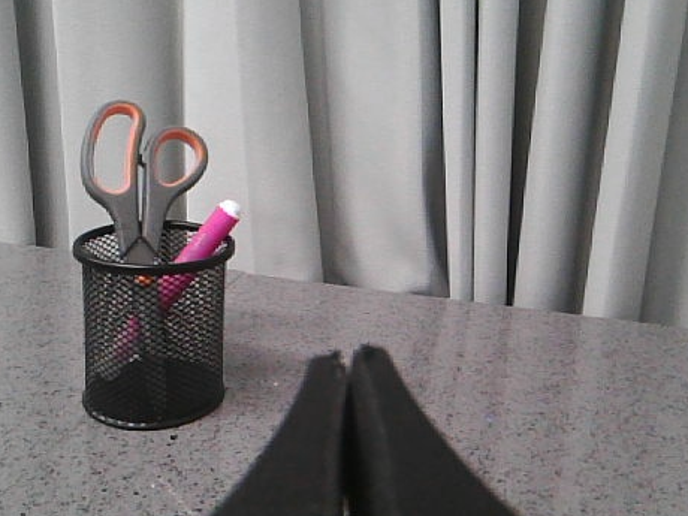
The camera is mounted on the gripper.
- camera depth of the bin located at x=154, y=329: 411 millimeters.
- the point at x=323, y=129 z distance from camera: 658 millimeters.
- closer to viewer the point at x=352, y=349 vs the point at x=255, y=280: The point at x=352, y=349.
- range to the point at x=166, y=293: 405 millimeters.
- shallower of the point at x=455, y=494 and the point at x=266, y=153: The point at x=455, y=494.
